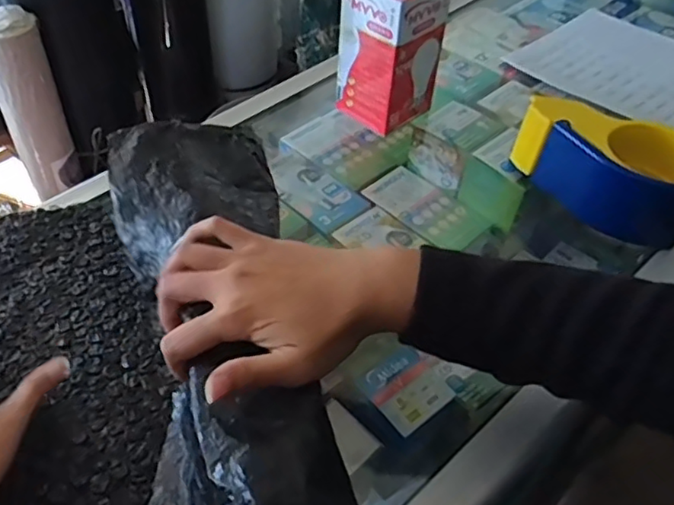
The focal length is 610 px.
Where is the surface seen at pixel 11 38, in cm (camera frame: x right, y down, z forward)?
(-57.9, -38.2, 100.1)

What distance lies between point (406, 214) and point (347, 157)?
100mm

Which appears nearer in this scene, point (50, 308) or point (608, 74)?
point (50, 308)

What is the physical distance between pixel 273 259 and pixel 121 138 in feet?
0.61

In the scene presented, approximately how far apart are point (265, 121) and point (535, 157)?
46.7 centimetres

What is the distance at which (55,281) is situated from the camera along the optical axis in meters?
0.44

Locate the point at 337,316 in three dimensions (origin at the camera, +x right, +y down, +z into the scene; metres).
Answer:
(-0.001, 0.032, 0.313)

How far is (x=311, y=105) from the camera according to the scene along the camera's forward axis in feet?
2.93

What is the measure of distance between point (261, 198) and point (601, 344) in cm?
22.1

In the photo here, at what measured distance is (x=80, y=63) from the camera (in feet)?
4.04

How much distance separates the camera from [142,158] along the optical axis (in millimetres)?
421

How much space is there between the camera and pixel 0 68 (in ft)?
3.42

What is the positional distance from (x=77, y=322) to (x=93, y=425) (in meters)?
0.08

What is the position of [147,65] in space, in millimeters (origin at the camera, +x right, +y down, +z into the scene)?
(-461, -454, 1409)

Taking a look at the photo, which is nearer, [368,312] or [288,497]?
[288,497]

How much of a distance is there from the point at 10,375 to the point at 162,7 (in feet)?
3.71

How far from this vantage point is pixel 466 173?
59.4 centimetres

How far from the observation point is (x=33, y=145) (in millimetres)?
1186

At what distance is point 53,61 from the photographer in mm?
1177

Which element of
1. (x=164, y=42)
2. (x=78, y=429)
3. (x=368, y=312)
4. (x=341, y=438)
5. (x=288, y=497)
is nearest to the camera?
(x=288, y=497)

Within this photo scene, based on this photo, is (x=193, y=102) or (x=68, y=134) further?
(x=193, y=102)

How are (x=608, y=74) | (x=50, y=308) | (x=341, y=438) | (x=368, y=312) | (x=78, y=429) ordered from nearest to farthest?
(x=368, y=312), (x=78, y=429), (x=50, y=308), (x=341, y=438), (x=608, y=74)

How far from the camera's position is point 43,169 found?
1.22 meters
